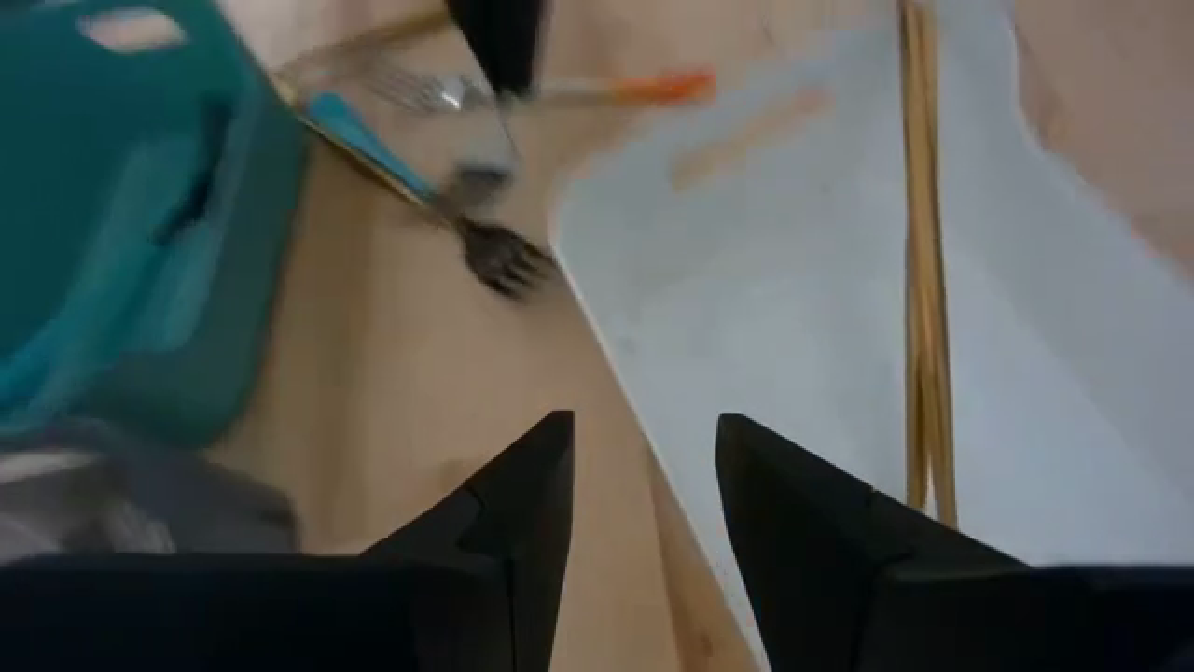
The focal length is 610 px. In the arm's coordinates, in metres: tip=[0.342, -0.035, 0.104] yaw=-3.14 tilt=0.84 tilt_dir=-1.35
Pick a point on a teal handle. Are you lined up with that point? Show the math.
Teal handle: pixel (329, 111)
Spot straight below the gripper: (706, 539)
Error right in the picture ≈ -0.181 m
Error up in the picture ≈ 0.220 m
Picture right, in the arm's axes = (cos(yaw), sin(yaw)) = (cos(-3.14), sin(-3.14)) = (-1.000, -0.002)
Picture up, in the arm's axes = (-sin(yaw), cos(yaw)) = (0.002, -1.000)
Move = error right * picture right + error up * picture up = -0.181 * (-1.000, -0.002) + 0.220 * (0.002, -1.000) = (0.181, -0.220) m
Goal = tip + move = (0.342, -0.035) + (0.181, -0.220) = (0.523, -0.255) m
Length of the move = sqrt(0.181^2 + (-0.220)^2) = 0.285 m
Lined up (within 0.02 m)? 0.285 >= 0.02, so no
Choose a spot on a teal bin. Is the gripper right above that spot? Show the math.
Teal bin: pixel (155, 142)
Spot straight below the gripper: (706, 539)
Error right in the picture ≈ -0.277 m
Error up in the picture ≈ 0.208 m
Picture right, in the arm's axes = (cos(yaw), sin(yaw)) = (cos(-3.14), sin(-3.14)) = (-1.000, -0.002)
Picture up, in the arm's axes = (-sin(yaw), cos(yaw)) = (0.002, -1.000)
Move = error right * picture right + error up * picture up = -0.277 * (-1.000, -0.002) + 0.208 * (0.002, -1.000) = (0.277, -0.207) m
Goal = tip + move = (0.342, -0.035) + (0.277, -0.207) = (0.619, -0.242) m
Length of the move = sqrt(0.277^2 + (-0.207)^2) = 0.346 m
Lined up (within 0.02 m)? 0.346 >= 0.02, so no
